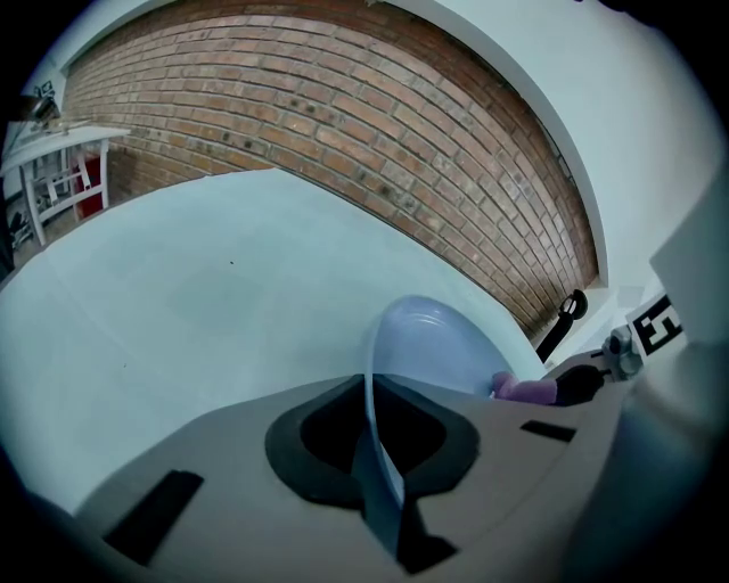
Is pixel (504, 170) out past 20 centimeters from the camera? Answer: yes
Let me know the depth of pixel (341, 346). (in cm) Answer: 14.2 centimeters
Does the camera see pixel (402, 237) from a shorter distance than pixel (296, 259)? Answer: no
